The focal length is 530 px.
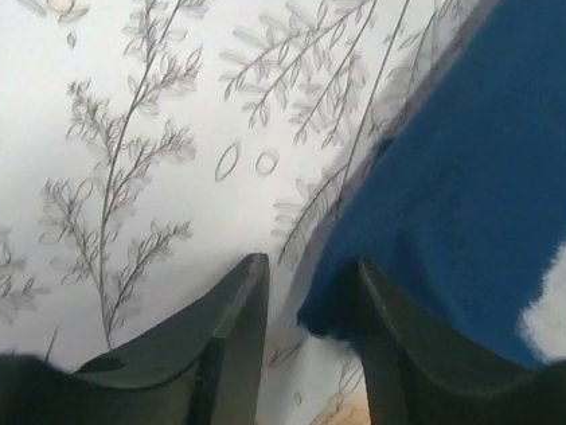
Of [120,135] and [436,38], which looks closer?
[120,135]

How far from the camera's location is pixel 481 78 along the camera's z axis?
157 mm

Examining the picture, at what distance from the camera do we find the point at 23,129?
0.440ft

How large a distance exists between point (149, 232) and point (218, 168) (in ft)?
0.083

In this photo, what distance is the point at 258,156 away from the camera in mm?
152

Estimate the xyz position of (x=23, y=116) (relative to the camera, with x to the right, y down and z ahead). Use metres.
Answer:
(-0.065, -0.024, 0.134)

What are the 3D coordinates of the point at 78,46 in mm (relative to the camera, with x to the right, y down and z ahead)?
(-52, -42, 136)

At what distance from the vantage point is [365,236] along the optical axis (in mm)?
154

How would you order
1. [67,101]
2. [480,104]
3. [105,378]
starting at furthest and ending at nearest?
1. [480,104]
2. [67,101]
3. [105,378]

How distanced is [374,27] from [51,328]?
0.125 m

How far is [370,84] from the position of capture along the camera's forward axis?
160mm

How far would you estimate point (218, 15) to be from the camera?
0.478ft

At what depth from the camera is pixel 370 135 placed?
16.1 cm

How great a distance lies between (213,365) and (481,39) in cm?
13.2

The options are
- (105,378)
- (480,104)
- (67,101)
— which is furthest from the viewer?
(480,104)

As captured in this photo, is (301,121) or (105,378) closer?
(105,378)

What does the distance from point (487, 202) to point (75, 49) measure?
125 millimetres

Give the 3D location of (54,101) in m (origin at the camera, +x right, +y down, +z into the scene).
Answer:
(-0.058, -0.028, 0.136)

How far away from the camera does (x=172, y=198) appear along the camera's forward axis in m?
0.146

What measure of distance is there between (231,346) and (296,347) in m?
0.076

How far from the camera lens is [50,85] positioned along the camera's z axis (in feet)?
0.443

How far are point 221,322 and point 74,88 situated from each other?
78 mm
